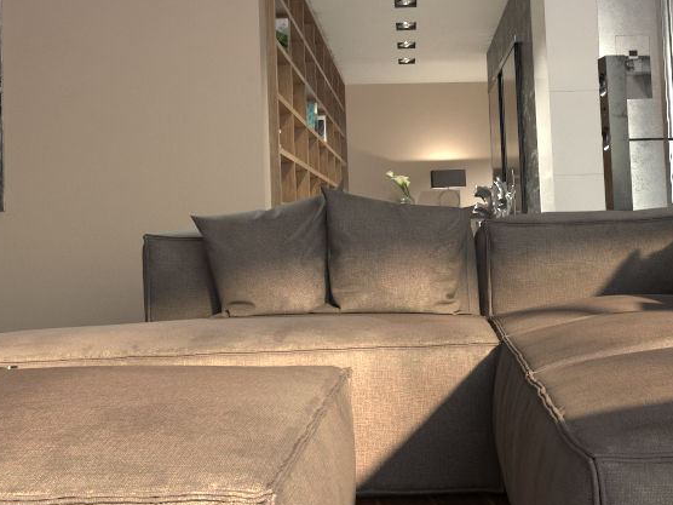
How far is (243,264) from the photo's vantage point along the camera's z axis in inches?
124

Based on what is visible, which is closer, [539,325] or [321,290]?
[539,325]

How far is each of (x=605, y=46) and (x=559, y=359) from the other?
4760 millimetres

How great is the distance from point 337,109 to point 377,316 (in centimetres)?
878

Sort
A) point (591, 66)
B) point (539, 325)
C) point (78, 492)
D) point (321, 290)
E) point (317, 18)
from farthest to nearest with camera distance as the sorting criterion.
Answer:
point (317, 18)
point (591, 66)
point (321, 290)
point (539, 325)
point (78, 492)

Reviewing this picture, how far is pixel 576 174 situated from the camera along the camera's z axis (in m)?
6.32

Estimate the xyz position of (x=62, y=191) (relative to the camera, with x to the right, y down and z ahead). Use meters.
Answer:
(-1.46, -0.33, 5.81)

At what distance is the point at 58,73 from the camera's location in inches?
229

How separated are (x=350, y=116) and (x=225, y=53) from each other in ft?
23.7

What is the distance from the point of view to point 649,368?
161cm

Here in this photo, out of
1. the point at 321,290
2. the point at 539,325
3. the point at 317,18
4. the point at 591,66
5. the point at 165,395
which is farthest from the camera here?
the point at 317,18

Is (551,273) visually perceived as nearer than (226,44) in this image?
Yes

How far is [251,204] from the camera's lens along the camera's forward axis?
5.73 m

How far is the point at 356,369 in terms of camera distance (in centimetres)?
260

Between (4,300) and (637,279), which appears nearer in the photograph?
(637,279)

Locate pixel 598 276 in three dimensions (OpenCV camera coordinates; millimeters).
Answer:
(797, 74, 3211)

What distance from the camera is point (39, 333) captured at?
297 centimetres

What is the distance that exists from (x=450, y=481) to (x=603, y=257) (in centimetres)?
98

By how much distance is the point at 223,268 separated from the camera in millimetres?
3184

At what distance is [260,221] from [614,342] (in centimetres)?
145

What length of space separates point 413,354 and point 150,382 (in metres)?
1.01

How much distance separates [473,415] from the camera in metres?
2.57

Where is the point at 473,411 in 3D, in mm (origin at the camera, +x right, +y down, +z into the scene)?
(330, 377, 2571)
